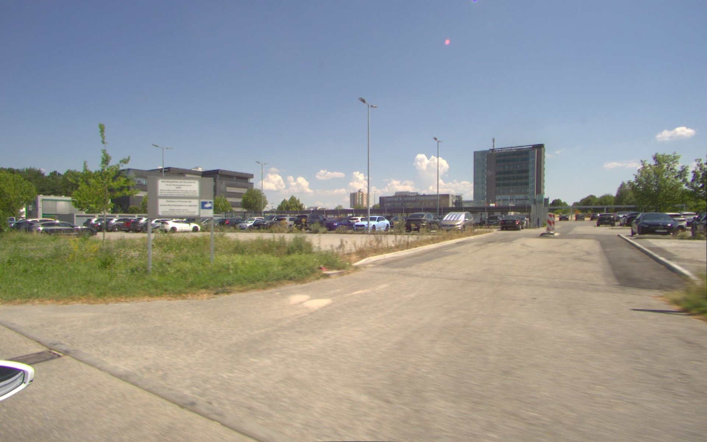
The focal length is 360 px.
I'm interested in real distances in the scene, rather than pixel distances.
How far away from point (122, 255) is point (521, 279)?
11.7 meters

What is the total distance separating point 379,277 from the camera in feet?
29.0

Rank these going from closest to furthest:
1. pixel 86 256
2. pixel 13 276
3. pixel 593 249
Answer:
1. pixel 13 276
2. pixel 86 256
3. pixel 593 249

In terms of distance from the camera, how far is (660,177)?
141 feet

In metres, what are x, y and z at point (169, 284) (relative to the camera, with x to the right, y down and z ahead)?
(-4.12, 1.21, 8.06)

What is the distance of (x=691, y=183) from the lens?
42.8 metres

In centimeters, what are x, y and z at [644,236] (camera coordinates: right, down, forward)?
(1613, 46, 2007)

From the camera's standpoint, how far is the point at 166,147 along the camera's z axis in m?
45.8

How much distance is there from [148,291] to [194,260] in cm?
181

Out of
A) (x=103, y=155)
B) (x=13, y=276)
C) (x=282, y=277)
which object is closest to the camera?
(x=282, y=277)

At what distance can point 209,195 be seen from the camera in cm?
925

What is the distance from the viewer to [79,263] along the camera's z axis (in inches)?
415

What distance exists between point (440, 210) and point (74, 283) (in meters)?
43.4

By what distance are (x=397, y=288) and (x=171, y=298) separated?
462 cm

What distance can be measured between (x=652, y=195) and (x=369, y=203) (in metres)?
37.6

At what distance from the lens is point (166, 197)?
8967mm

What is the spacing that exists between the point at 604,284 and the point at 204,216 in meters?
9.31

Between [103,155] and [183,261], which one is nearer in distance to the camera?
[183,261]

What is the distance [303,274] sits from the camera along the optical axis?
873cm

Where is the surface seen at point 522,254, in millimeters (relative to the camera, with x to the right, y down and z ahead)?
(6056, 935, 12999)

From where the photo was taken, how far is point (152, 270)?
886 cm
